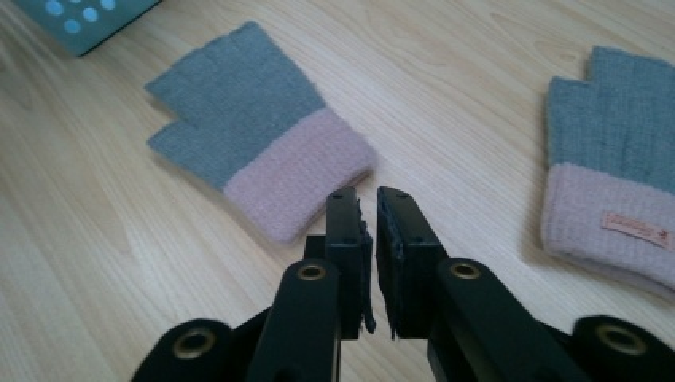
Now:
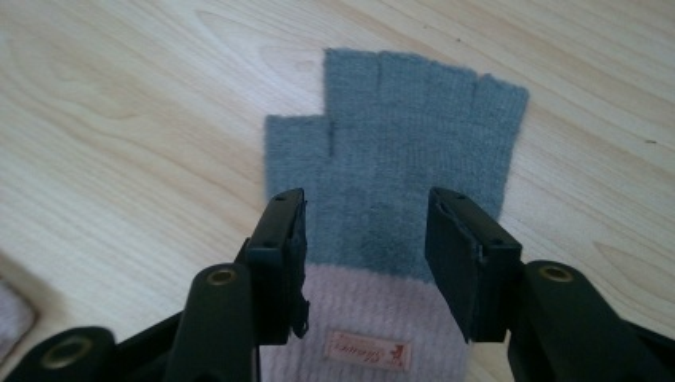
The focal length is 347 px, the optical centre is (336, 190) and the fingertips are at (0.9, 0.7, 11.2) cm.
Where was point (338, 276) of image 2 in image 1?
[611, 180]
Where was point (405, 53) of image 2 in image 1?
[654, 58]
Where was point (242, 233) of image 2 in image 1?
[518, 150]
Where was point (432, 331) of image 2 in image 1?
out of view
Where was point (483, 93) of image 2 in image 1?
out of view
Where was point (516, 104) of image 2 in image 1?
out of view
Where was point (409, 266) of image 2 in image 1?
[667, 185]
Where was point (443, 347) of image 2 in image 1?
out of view
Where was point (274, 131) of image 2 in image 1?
[559, 86]
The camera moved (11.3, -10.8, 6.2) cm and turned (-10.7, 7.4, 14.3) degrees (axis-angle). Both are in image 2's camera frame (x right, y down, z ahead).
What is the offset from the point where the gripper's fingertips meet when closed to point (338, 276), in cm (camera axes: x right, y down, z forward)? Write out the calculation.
Match in image 1: (611, 180)
Lens distortion: small
Corrected for the turn = (611, 180) rotated by (10.7, -7.4, -14.3) degrees = (536, 59)
Disparity in y = 59 - 276 = -217 px
Pixels from centre = 59 - 190 = -131 px
Depth = (focal length · move down - pixels from centre · move ahead) / disparity = (347 · (-10.8) - (-131) · 6.2) / (-217) = (-3747.6 - (-812.2)) / (-217) = -2935.4 / (-217) = 13.5 cm
Right of the camera = (x - centre x) · depth / focal length = (338 - 336) · 13.5 / 347 = 0.1 cm
Down from the camera = (y - centre y) · depth / focal length = (276 - 190) · 13.5 / 347 = 3.3 cm
Offset = (right, down, depth) - fingertips = (0.1, 3.3, 13.5) - (0.9, 0.7, 11.2) = (-0.8, 2.6, 2.3) cm
Between the fingers? no
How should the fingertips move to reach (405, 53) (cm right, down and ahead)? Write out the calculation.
Match in image 1: (654, 58)
Lens distortion: small
Corrected for the turn = (654, 58) rotated by (10.7, -7.4, -14.3) degrees = (560, -77)
Disparity in x = 560 - 405 = 155 px
Pixels from centre = 560 - 336 = 224 px
Depth = (focal length · move right - pixels from centre · move ahead) / disparity = (347 · 11.3 - 224 · 6.2) / 155 = (3921.1 - 1388.8) / 155 = 2532.3 / 155 = 16.3 cm
Right of the camera = (x - centre x) · depth / focal length = (405 - 336) · 16.3 / 347 = 3.2 cm
Down from the camera = (y - centre y) · depth / focal length = (53 - 190) · 16.3 / 347 = -6.4 cm
Offset = (right, down, depth) - fingertips = (3.2, -6.4, 16.3) - (0.9, 0.7, 11.2) = (2.3, -7.1, 5.1) cm
Between the fingers? no
